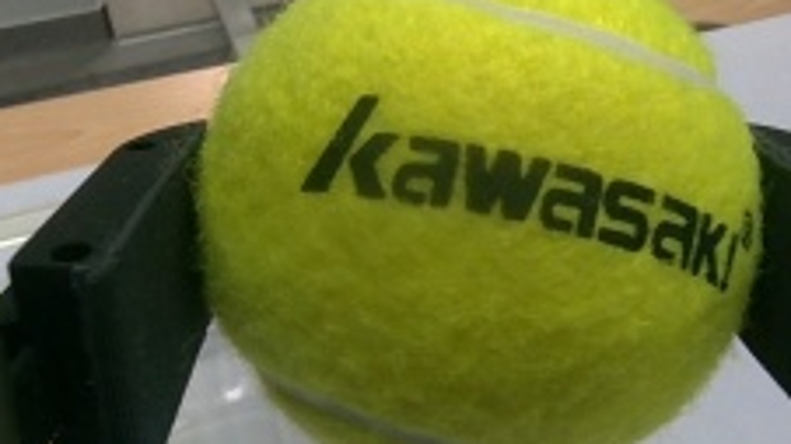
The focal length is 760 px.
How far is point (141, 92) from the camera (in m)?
0.45
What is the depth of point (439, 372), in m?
0.06
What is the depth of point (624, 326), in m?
0.06
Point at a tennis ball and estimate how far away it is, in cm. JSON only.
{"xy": [477, 173], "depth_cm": 6.1}
